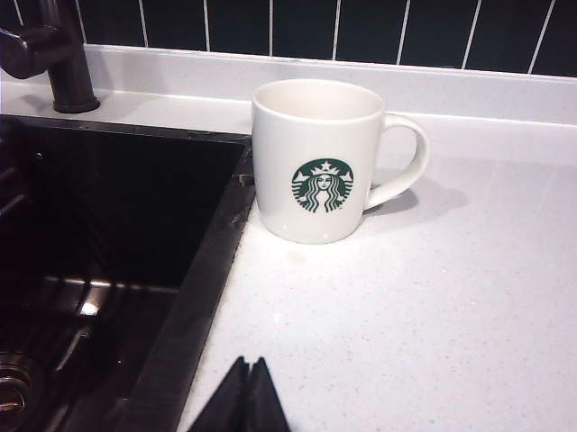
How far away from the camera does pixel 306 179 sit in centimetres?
25.3

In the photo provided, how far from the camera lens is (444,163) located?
405mm

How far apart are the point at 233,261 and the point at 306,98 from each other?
12.9 centimetres

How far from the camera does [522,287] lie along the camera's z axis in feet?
0.846

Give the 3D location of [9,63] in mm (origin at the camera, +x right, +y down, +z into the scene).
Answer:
(-265, -141, 382)

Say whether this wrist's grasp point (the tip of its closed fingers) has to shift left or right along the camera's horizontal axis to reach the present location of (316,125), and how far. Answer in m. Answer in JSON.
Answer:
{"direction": "right", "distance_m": 0.022}

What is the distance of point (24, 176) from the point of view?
437mm

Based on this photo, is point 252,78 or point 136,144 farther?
point 252,78

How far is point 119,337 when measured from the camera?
453 mm

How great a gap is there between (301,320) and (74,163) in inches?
13.14

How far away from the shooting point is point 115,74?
523 millimetres

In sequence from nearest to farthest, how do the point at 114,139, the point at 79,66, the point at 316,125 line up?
the point at 316,125, the point at 114,139, the point at 79,66

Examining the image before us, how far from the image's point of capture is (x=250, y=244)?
0.283m

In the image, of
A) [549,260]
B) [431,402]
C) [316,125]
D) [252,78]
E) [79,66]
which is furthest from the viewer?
[252,78]

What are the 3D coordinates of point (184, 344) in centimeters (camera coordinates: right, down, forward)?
(-5.5, 6.5, 20.7)

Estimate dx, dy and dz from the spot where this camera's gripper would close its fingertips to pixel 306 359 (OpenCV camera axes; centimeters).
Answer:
(1.5, 3.6, 11.2)

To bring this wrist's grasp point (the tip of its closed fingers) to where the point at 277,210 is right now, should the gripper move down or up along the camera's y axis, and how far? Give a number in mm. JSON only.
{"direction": "up", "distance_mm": 40}

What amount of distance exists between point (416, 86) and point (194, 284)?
1.251 ft

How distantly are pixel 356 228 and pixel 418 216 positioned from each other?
56mm

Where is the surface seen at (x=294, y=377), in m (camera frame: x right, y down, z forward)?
(0.000, 0.079, 0.199)

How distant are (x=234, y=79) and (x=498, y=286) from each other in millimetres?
388

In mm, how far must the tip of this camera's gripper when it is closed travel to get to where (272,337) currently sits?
125

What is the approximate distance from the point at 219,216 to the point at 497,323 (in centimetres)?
19.3

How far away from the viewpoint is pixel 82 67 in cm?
45.8

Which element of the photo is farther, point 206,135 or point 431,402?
point 206,135

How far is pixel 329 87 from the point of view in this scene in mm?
297
